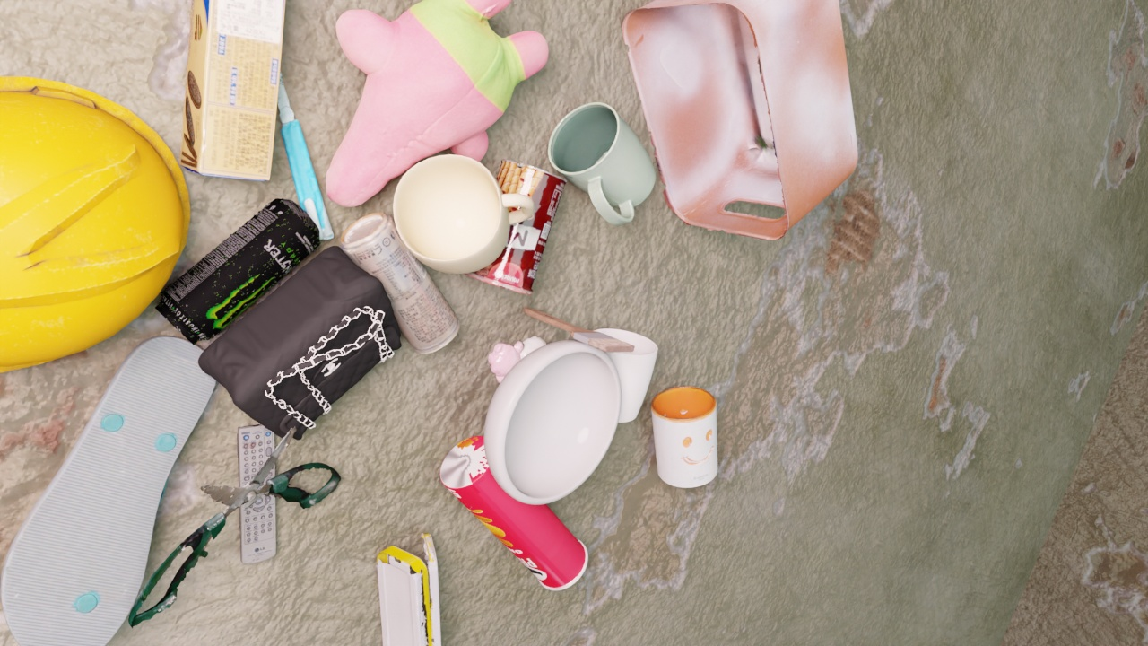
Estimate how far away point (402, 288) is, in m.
0.744
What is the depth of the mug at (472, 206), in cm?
74.6
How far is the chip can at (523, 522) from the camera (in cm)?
93.0
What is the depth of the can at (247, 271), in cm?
67.7
